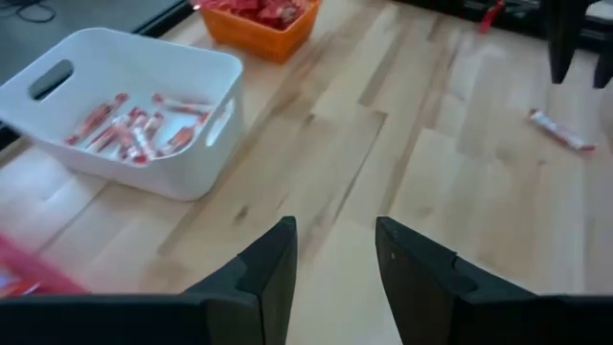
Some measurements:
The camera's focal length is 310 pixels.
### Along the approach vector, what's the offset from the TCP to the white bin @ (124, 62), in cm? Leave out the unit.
28.0

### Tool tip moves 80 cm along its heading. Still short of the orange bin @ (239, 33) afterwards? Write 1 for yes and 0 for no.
0

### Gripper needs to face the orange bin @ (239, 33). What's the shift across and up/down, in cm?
10.6 left, then 9.4 up

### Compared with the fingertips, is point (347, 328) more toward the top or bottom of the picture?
bottom

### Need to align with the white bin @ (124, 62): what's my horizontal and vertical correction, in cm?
22.4 left, then 5.6 up

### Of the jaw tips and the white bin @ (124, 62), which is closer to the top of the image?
the white bin @ (124, 62)

